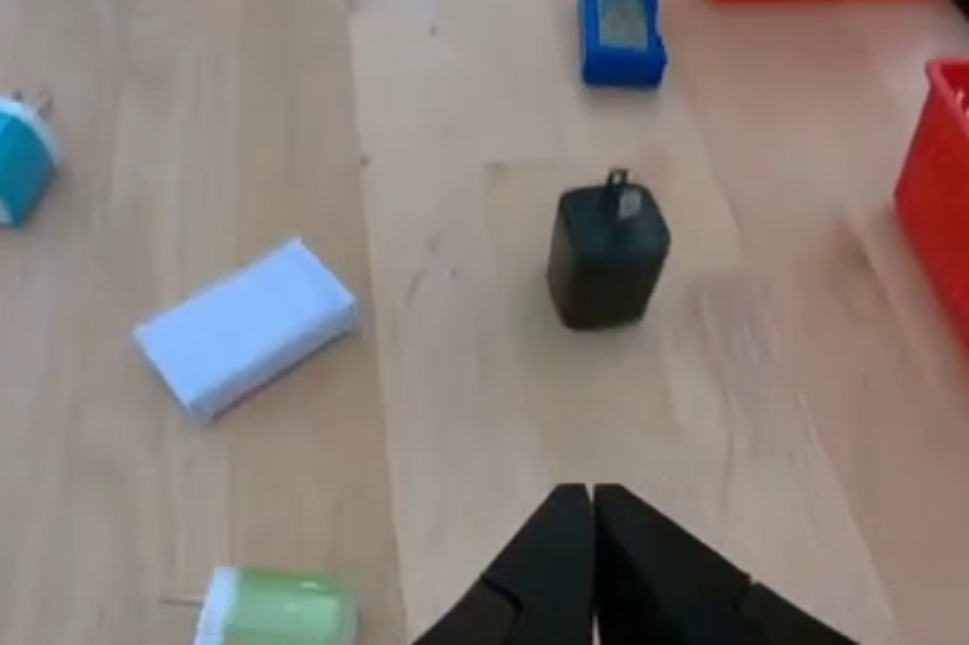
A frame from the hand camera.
**Question:** Estimate how far from the lens the white block is.
**Answer:** 24.1 cm from the camera.

**Question:** Exceeds 7.8 cm in width: the white block? (yes/no)
**Answer:** No.

**Question:** Tell me how long the white block is, end to end.
**Answer:** Maybe 6.0 cm.

